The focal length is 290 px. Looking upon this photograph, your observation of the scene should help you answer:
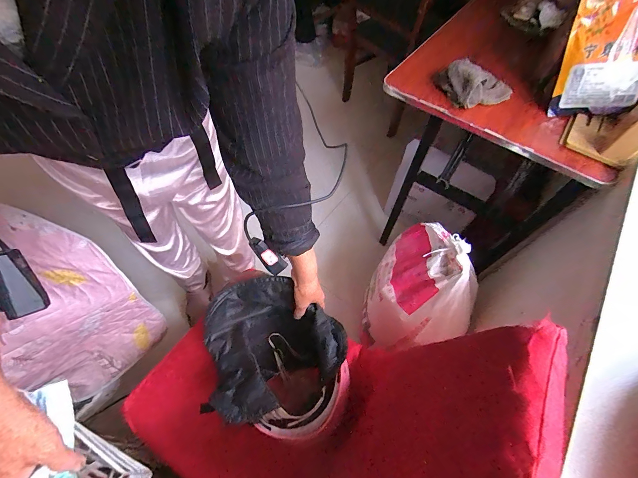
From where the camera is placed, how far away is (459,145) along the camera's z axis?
2.594 ft

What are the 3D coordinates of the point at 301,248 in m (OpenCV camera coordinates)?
(-0.028, 0.015, 0.460)

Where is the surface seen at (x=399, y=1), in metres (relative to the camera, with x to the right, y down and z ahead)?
(0.355, -1.050, 1.267)

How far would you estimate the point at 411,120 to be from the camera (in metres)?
1.390

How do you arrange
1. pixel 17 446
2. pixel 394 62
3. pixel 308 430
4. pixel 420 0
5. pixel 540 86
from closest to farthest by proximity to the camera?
pixel 17 446 → pixel 308 430 → pixel 540 86 → pixel 420 0 → pixel 394 62

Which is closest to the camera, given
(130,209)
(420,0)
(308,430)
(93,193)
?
(308,430)

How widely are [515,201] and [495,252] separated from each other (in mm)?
201

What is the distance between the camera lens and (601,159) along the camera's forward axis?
592mm

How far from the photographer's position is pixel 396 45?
4.339 ft

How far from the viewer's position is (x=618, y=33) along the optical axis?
0.528 metres

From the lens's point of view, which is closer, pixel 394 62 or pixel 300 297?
pixel 300 297

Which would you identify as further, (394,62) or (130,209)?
(394,62)

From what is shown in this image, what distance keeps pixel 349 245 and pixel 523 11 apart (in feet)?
3.133

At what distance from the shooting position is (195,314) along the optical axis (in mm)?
1081

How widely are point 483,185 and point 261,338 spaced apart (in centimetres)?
80.4

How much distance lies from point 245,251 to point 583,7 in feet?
3.146

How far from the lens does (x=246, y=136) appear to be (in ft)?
0.986

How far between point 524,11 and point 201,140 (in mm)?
935

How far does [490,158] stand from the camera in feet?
2.773

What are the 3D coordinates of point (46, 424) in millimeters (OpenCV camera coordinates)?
(-295, 201, 317)

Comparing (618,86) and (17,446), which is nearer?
(17,446)

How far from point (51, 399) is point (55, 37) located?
0.402 m

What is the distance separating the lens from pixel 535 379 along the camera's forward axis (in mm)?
245
